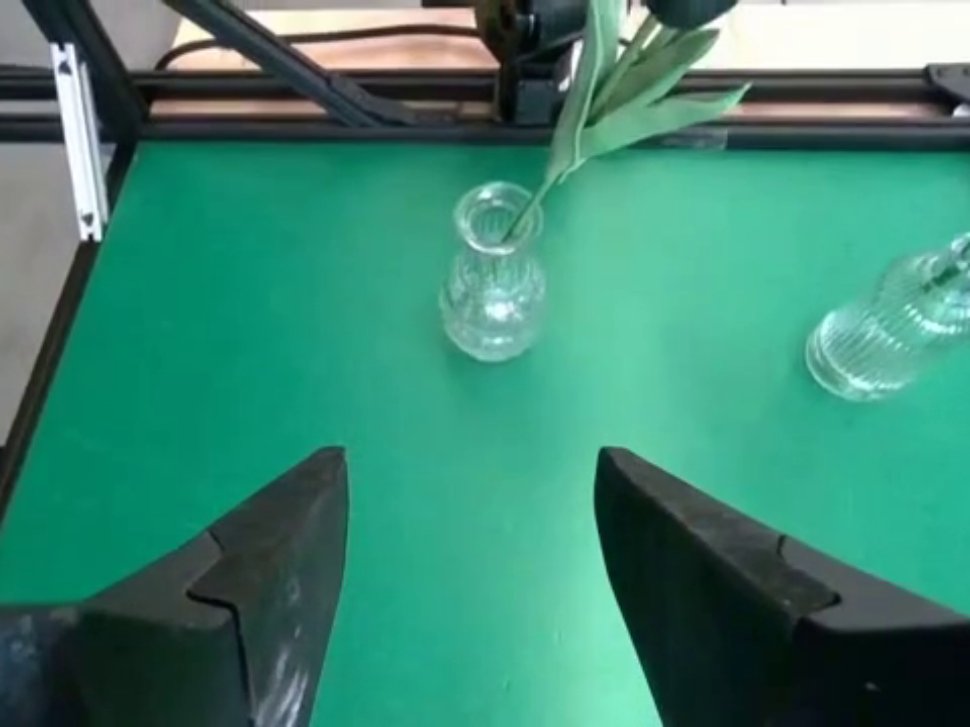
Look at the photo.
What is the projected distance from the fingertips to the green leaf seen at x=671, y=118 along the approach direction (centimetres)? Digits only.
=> 19.2
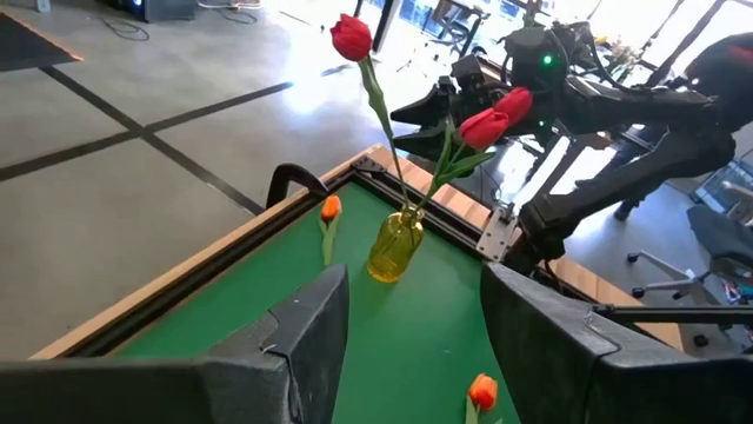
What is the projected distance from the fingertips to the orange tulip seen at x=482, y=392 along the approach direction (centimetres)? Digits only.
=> 27.6
